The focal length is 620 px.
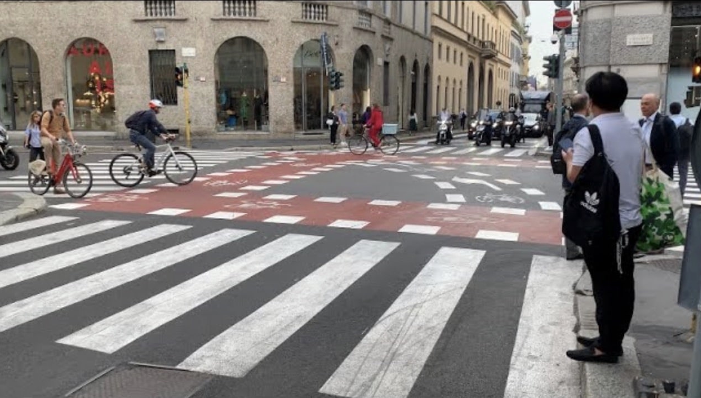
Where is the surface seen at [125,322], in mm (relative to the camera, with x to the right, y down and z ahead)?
(-1797, 987, 4965)

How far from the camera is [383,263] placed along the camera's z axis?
684cm

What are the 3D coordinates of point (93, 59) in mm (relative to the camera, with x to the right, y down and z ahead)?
(-12068, -6530, 29183)

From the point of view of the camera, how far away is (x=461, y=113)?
156 ft

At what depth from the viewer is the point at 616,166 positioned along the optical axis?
390cm

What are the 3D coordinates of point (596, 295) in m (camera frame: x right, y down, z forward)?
(1.60, 0.63, 4.05)

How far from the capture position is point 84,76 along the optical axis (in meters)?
29.4

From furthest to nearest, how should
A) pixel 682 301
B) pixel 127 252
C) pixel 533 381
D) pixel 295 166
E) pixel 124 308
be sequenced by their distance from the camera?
pixel 295 166
pixel 127 252
pixel 124 308
pixel 533 381
pixel 682 301

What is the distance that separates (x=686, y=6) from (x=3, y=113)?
29.5m

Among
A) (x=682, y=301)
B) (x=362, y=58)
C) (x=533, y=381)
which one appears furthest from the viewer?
(x=362, y=58)

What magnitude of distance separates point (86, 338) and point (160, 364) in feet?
2.72

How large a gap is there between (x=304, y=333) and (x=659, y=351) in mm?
2489

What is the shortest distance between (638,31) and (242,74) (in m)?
17.1

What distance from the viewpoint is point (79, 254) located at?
7.18 meters

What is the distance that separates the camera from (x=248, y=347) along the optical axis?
14.7 ft

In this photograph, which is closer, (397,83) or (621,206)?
(621,206)

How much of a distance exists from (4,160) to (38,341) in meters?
14.1

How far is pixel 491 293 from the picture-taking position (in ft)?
18.9

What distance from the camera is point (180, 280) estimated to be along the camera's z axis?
6.13 meters

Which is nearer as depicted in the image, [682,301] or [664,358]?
[682,301]

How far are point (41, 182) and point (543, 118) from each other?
103 feet

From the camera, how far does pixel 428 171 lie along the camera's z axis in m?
16.7

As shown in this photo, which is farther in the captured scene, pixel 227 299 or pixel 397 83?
pixel 397 83
